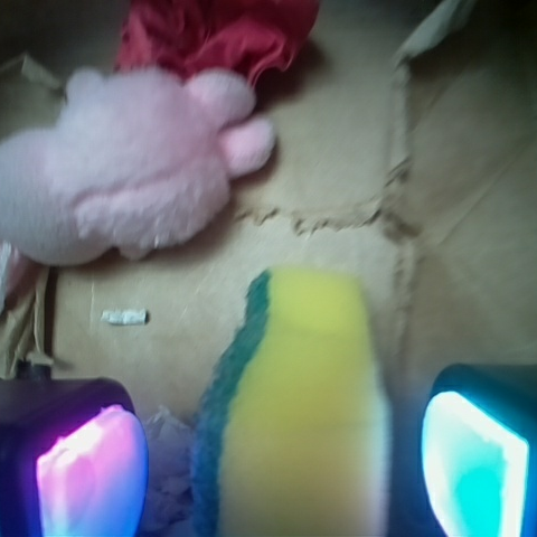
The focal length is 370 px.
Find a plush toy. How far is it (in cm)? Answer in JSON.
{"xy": [142, 151], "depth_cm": 8.2}
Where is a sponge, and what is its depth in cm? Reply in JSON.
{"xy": [291, 458], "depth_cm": 4.9}
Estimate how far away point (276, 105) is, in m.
0.115
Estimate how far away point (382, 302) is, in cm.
10.1
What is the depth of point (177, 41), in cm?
9.3
